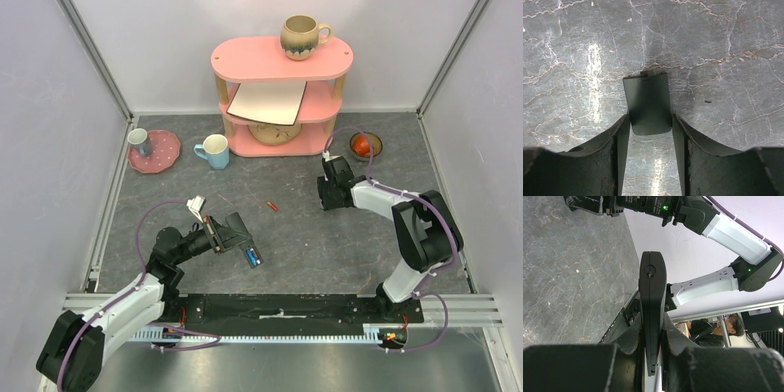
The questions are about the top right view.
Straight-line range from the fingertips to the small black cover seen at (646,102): 0.018 m.
